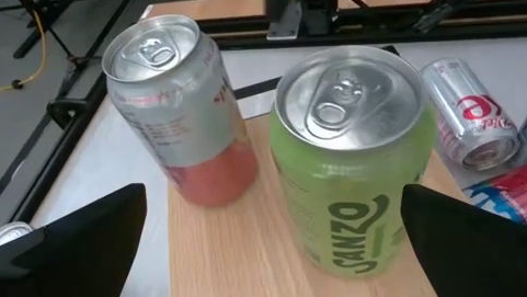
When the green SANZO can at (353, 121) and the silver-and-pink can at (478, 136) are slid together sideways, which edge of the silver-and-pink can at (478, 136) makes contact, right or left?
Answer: left
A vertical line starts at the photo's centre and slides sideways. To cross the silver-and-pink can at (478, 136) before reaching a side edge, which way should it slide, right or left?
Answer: right
